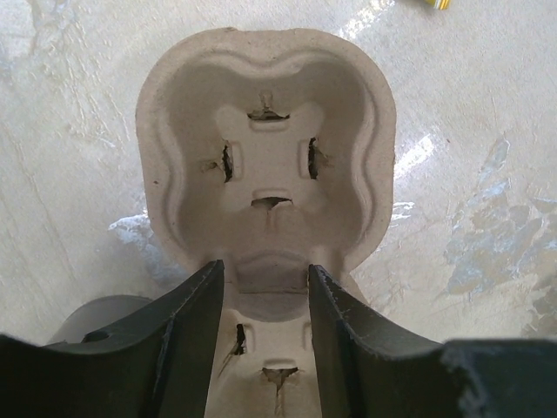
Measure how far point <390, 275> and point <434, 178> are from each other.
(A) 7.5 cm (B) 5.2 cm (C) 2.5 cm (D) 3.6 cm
(A) 7.5 cm
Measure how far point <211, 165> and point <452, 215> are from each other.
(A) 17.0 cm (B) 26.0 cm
(A) 17.0 cm
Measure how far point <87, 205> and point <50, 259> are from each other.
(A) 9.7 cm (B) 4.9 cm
(B) 4.9 cm
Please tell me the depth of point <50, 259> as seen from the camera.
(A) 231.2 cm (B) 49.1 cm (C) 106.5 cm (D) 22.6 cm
(D) 22.6 cm
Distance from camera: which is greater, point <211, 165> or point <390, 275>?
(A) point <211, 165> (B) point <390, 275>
(B) point <390, 275>
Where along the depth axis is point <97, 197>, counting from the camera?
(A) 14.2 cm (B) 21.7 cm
(B) 21.7 cm
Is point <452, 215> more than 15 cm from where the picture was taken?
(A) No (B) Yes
(B) Yes
